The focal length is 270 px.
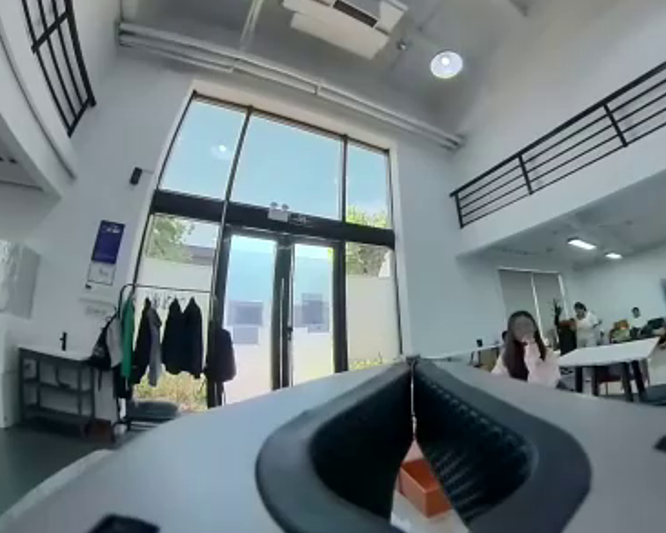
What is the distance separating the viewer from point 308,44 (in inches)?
151.55

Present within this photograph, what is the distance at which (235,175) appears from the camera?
3.618 metres

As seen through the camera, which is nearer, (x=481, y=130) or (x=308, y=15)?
(x=308, y=15)

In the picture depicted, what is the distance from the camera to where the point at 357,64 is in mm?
4197

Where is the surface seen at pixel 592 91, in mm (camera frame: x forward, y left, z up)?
(2097, -3281, 2319)

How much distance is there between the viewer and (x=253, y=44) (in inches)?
141.35

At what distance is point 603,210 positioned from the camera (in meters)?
2.636

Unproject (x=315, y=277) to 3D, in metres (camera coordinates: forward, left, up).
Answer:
(3.745, 0.233, -0.146)

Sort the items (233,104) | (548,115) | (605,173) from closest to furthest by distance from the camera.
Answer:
1. (605,173)
2. (548,115)
3. (233,104)

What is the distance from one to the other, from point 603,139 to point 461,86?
3170mm

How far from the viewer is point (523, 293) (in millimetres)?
4913

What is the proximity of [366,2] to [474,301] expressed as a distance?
4.768m

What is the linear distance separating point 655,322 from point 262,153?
9214mm

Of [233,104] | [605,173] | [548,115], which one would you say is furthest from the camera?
[233,104]

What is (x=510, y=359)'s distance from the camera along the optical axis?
4.333 ft

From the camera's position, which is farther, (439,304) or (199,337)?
(439,304)

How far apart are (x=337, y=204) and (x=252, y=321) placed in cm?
202.2

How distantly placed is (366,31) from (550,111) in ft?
9.632

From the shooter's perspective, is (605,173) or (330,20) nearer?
(605,173)

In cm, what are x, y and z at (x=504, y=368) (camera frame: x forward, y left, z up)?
(133.8, -95.0, -62.4)

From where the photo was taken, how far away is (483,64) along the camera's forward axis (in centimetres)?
379.5

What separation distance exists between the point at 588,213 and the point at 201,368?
16.887 ft

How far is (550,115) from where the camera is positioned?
107.68 inches
